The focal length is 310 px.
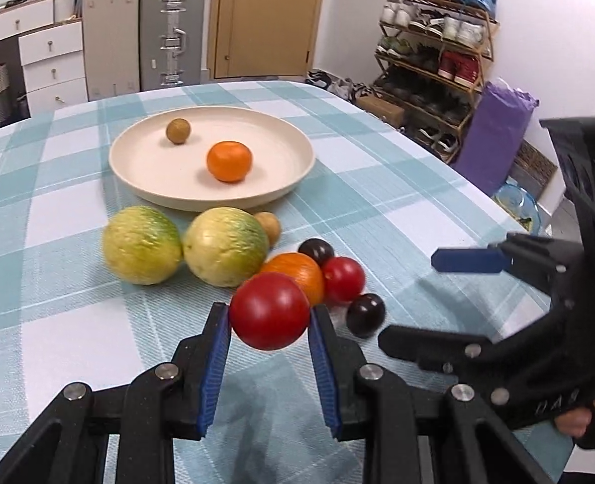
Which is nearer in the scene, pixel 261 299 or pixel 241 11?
pixel 261 299

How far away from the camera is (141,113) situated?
434 mm

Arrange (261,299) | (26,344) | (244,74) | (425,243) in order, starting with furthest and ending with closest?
(244,74) → (425,243) → (26,344) → (261,299)

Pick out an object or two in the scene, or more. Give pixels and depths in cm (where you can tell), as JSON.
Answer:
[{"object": "checked tablecloth", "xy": [26, 309], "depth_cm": 16.4}, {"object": "small brown fruit", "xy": [179, 131], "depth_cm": 34.6}, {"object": "cream plate", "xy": [278, 178]}, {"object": "orange mandarin", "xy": [229, 161], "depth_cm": 29.9}, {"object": "red tomato", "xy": [270, 311], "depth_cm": 11.4}]

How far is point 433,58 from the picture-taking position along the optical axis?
1590 millimetres

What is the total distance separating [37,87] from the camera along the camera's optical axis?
3.753 feet

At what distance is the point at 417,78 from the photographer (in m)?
1.83

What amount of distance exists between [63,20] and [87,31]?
186 millimetres

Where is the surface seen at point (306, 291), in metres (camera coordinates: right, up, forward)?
(0.006, -0.031, 0.193)

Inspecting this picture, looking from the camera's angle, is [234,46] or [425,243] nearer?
[425,243]

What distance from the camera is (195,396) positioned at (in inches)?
2.77

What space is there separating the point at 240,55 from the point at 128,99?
2.17m

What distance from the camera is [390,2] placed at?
5.054ft

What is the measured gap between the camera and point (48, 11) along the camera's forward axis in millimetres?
876

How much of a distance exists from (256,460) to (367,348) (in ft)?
0.36

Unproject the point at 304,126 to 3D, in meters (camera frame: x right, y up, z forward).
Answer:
(0.014, 0.185, 0.471)

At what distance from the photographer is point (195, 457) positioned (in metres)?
0.13

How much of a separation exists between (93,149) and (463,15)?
206.7cm
